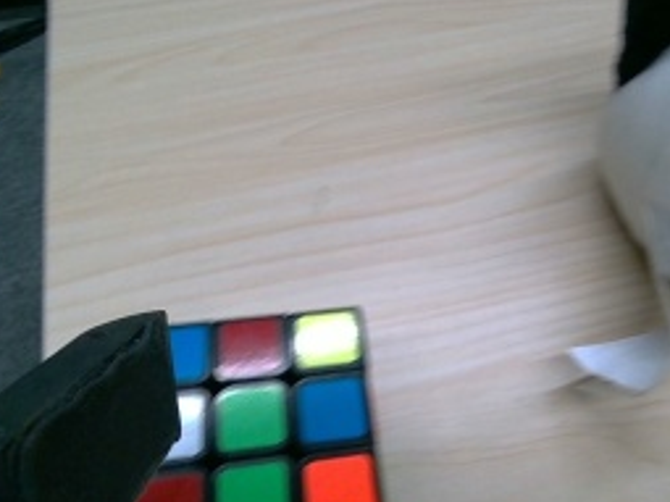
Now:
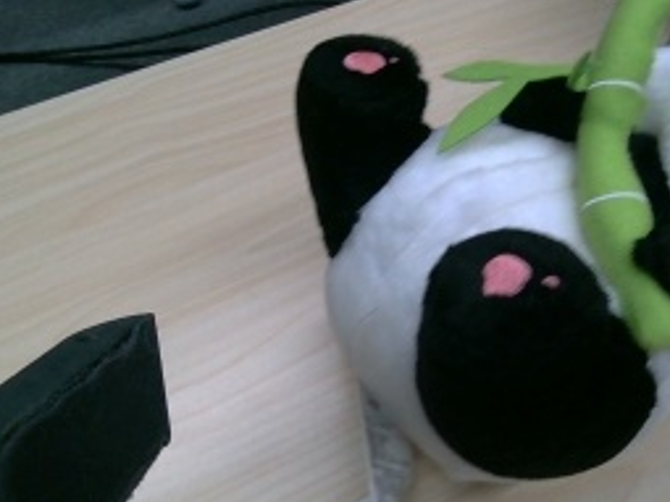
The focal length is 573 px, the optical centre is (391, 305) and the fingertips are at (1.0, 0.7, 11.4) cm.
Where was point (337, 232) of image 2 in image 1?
[656, 40]
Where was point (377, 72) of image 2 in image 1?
out of view
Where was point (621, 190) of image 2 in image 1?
out of view
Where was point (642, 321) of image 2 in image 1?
out of view
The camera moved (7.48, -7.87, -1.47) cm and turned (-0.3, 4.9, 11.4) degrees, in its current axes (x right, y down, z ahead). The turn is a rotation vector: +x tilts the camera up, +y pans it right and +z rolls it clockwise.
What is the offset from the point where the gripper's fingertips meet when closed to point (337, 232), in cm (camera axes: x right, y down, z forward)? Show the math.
In image 1: (656, 40)
Lens distortion: small
Without the rotation = (656, 40) rotated by (0.3, -4.9, -11.4) degrees = (544, 3)
Shift in y = 3 - 232 = -229 px
Pixels from centre = 3 - 305 = -302 px
Depth = (focal length * move down - pixels from centre * move ahead) / shift = (573 * (-7.87) - (-302) * (-1.47)) / (-229) = (-4509.51 - 443.94) / (-229) = -4953.45 / (-229) = 21.6 cm
Right of the camera = (x - centre x) * depth / focal length = (337 - 391) * 21.6 / 573 = -2.0 cm
Down from the camera = (y - centre y) * depth / focal length = (232 - 305) * 21.6 / 573 = -2.8 cm
Offset = (right, down, depth) - fingertips = (-2.0, -2.8, 21.6) - (1.0, 0.7, 11.4) = (-3.0, -3.5, 10.2) cm
Between the fingers? no
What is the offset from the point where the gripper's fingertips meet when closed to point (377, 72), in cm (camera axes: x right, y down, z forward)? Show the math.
In image 1: out of view, so can't triangulate
Estimated depth: about 19.1 cm
Right of the camera = (x - centre x) * depth / focal length = (377 - 391) * 19.1 / 573 = -0.5 cm
Down from the camera = (y - centre y) * depth / focal length = (72 - 305) * 19.1 / 573 = -7.8 cm
Offset = (right, down, depth) - fingertips = (-0.5, -7.8, 19.1) - (1.0, 0.7, 11.4) = (-1.5, -8.5, 7.7) cm
Between the fingers? no
